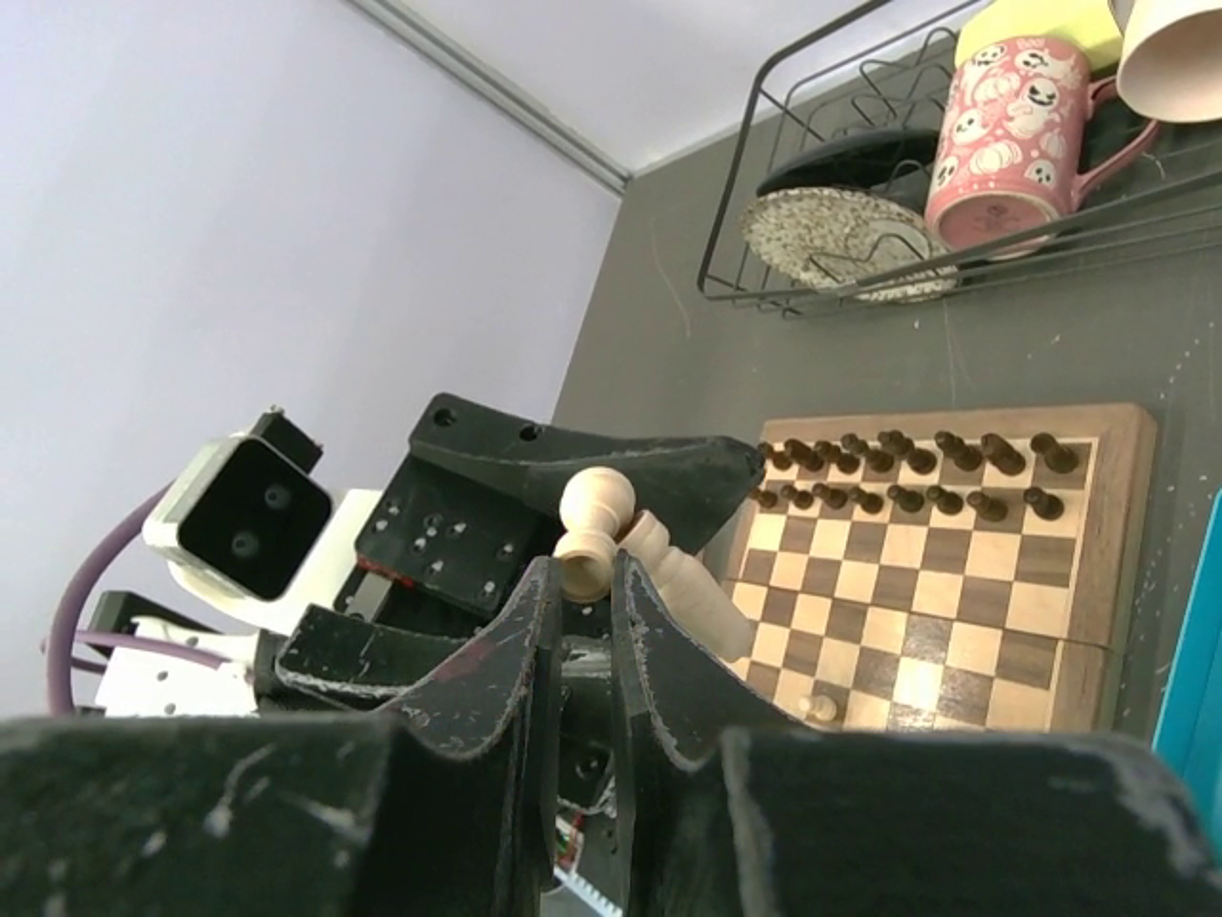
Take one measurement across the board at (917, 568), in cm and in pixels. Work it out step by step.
Actual size ≈ 28.8 cm
Endpoints: (728, 568), (1135, 568)
Apparent size = 1135 - 728 = 407 px
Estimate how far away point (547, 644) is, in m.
0.096
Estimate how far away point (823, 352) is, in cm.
66.3
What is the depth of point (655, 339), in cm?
87.5
